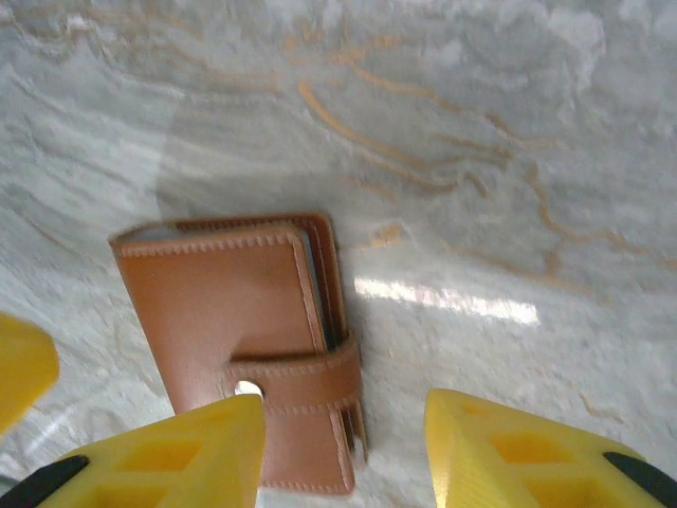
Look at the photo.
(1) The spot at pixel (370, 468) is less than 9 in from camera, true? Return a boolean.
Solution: true
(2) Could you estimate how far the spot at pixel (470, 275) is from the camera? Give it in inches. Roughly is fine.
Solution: That's 5 in.
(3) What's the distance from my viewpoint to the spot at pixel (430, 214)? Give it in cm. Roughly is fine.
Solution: Looks like 12 cm.
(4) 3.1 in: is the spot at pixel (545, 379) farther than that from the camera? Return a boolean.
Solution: true
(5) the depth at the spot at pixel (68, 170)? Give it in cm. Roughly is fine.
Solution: Approximately 15 cm.
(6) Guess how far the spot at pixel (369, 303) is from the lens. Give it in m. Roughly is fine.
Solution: I'd say 0.14 m.
